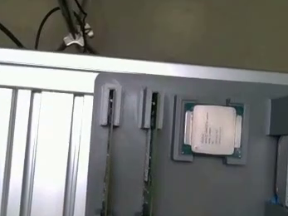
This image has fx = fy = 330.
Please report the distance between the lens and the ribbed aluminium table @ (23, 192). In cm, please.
roughly 28.7 centimetres
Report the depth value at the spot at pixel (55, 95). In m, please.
roughly 0.300 metres
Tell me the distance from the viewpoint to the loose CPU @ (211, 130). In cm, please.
roughly 28.9 centimetres
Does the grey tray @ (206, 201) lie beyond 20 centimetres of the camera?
yep
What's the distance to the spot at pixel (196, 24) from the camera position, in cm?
roughly 121.4 centimetres
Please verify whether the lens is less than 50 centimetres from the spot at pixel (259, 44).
nope
